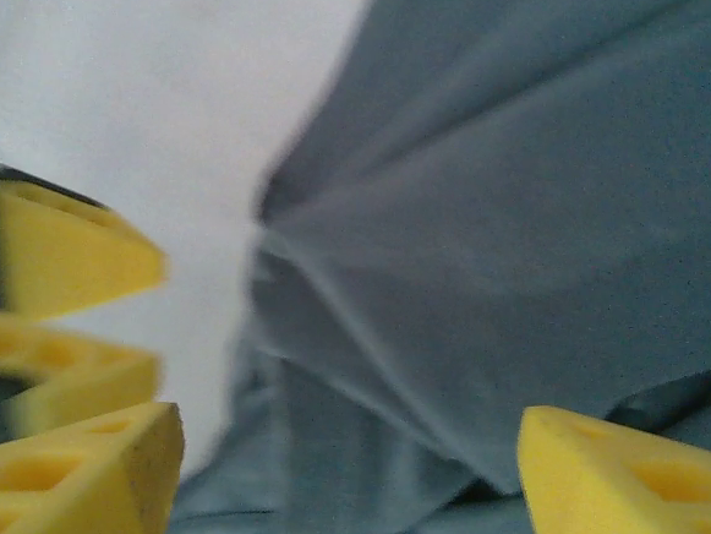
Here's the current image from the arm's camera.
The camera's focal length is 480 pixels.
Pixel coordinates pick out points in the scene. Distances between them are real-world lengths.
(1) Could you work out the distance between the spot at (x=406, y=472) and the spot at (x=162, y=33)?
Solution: about 33.0 cm
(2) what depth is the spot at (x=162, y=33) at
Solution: about 33.4 cm
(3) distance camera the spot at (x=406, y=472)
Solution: about 16.5 cm
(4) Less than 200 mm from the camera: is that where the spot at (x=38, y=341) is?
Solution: yes
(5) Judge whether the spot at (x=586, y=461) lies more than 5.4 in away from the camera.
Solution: no
